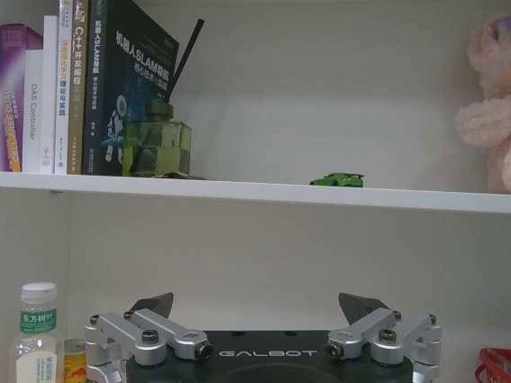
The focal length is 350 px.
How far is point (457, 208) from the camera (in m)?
0.347
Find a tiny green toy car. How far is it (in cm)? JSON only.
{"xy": [336, 179], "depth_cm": 44.3}
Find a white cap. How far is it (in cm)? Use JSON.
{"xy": [37, 294], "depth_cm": 43.9}
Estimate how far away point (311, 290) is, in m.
0.603
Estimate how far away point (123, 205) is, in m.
0.645
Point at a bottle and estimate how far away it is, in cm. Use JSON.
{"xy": [35, 369], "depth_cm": 42.7}
